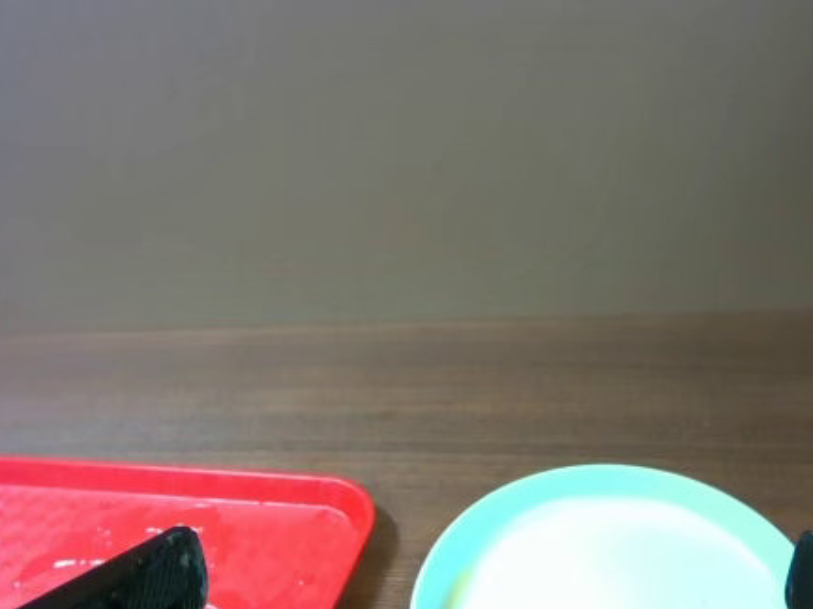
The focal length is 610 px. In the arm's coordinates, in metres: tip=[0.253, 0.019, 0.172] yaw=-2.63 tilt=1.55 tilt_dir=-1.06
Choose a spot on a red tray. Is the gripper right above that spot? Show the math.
Red tray: pixel (12, 521)
Spot straight below the gripper: below the picture
Offset right in the picture ≈ -0.333 m
Offset up in the picture ≈ 0.230 m
Picture right, in the arm's axes = (cos(yaw), sin(yaw)) = (cos(-2.63), sin(-2.63)) = (-0.872, -0.490)
Picture up, in the arm's axes = (-sin(yaw), cos(yaw)) = (0.490, -0.872)
Move = offset right · picture right + offset up · picture up = -0.333 · (-0.872, -0.490) + 0.230 · (0.490, -0.872) = (0.403, -0.037) m
Target = tip + move = (0.253, 0.019) + (0.403, -0.037) = (0.656, -0.018) m
Length of the move = √(0.403² + (-0.037)²) = 0.405 m
Lined up (within 0.02 m)? 0.405 ≥ 0.02, so no
